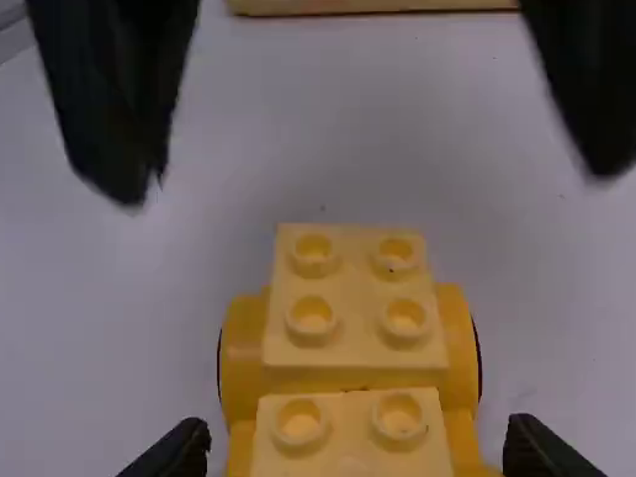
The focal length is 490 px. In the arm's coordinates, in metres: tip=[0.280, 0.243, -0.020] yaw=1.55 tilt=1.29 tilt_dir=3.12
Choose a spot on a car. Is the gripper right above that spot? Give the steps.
Car: at (354, 459)
Where the gripper would land: (365, 445)
Gap right in the picture ≈ -0.001 m
Gap up in the picture ≈ -0.010 m
Picture right, in the arm's axes = (cos(yaw), sin(yaw)) = (cos(1.55), sin(1.55)) = (0.021, 1.000)
Picture up, in the arm's axes = (-sin(yaw), cos(yaw)) = (-1.000, 0.021)
Move = gap right × picture right + gap up × picture up = -0.001 × (0.021, 1.000) + (-0.010) × (-1.000, 0.021) = (0.010, -0.001) m
Target = tip + move = (0.280, 0.243) + (0.010, -0.001) = (0.290, 0.242) m
Length of the move = √(0.010² + (-0.001)²) = 0.010 m
Lined up (within 0.02 m)? 0.010 < 0.02, so yes
